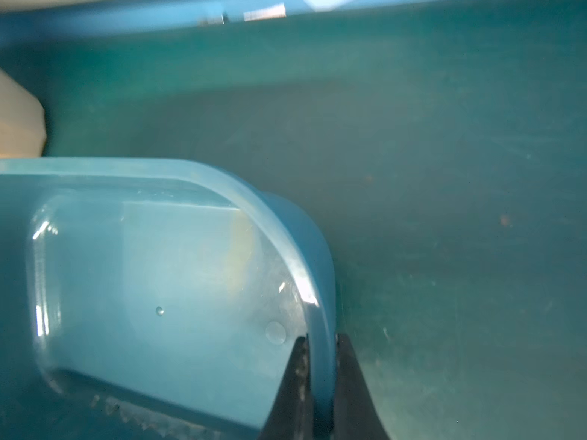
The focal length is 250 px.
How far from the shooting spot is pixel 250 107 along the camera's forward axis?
225 mm

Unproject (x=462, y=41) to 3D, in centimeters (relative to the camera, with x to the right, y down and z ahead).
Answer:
(13.9, -13.7, 19.5)

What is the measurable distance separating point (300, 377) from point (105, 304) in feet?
0.616

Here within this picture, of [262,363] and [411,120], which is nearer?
[262,363]

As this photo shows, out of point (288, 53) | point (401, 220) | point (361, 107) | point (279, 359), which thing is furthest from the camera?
point (288, 53)

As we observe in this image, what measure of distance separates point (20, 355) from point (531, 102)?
41.7cm

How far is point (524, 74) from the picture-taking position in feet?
0.591

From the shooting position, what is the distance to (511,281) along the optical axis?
157 mm

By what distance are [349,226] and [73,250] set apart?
0.208 meters

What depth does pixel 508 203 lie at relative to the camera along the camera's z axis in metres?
0.167

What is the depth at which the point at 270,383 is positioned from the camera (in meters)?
0.161

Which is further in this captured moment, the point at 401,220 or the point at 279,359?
the point at 401,220

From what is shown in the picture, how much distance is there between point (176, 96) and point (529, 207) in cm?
30.1

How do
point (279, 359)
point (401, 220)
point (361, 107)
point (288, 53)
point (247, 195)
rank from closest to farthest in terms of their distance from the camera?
point (247, 195), point (279, 359), point (401, 220), point (361, 107), point (288, 53)

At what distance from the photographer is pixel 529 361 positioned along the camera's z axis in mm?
147

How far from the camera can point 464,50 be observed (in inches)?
7.60

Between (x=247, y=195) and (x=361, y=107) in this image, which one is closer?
(x=247, y=195)

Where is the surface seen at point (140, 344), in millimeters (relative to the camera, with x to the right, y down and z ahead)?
(-108, 83, 190)

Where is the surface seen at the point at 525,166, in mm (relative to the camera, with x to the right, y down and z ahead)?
(166, -36, 169)

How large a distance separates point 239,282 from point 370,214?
4.03 inches

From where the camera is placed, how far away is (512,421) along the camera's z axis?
0.144 metres

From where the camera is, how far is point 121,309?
7.61 inches

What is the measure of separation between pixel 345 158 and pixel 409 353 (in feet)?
0.447
